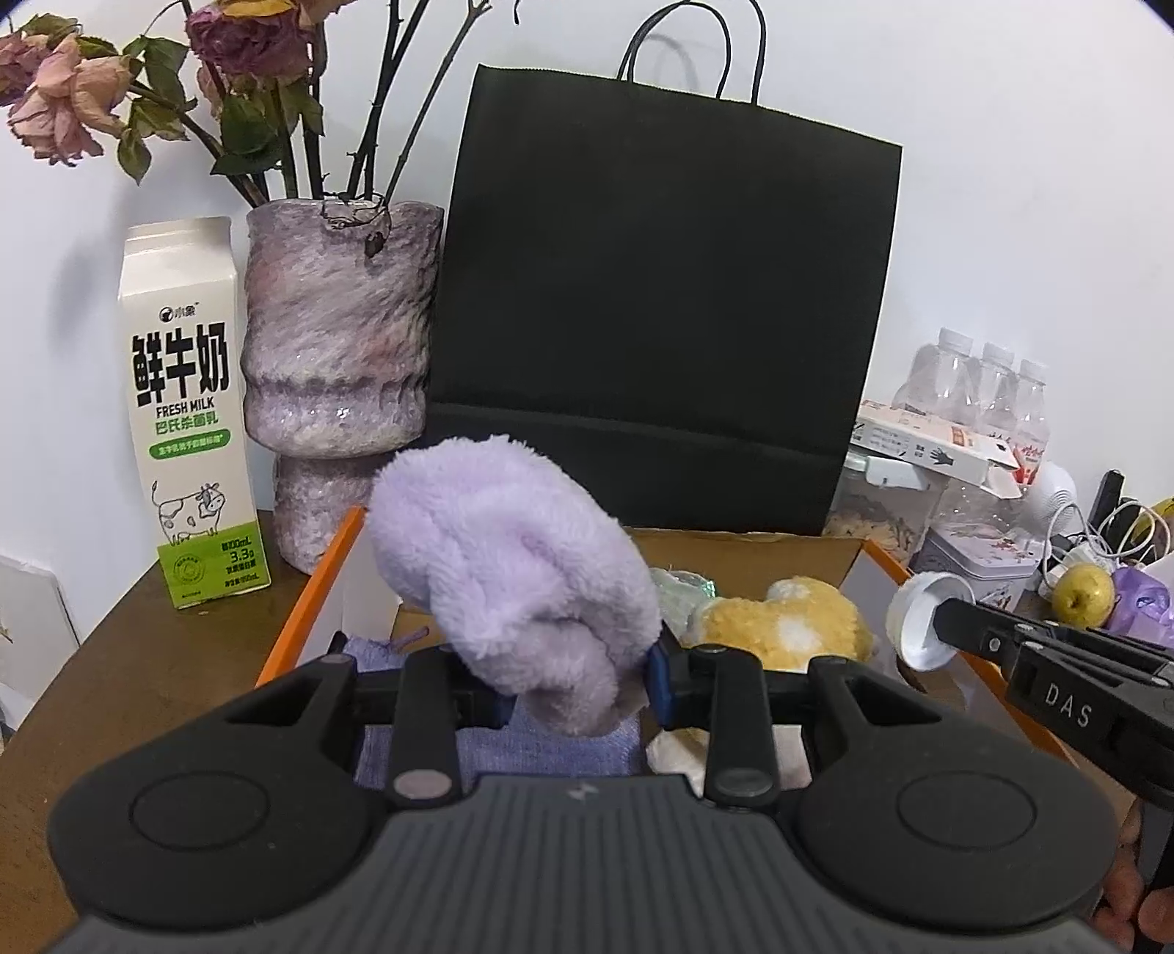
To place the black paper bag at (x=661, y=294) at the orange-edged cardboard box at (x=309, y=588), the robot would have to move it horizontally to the left in the image.
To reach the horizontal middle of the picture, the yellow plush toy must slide left.
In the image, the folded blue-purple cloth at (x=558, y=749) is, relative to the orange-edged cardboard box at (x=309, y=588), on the right.
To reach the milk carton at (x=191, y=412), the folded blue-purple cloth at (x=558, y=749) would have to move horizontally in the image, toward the left.
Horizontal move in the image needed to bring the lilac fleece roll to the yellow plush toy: right.
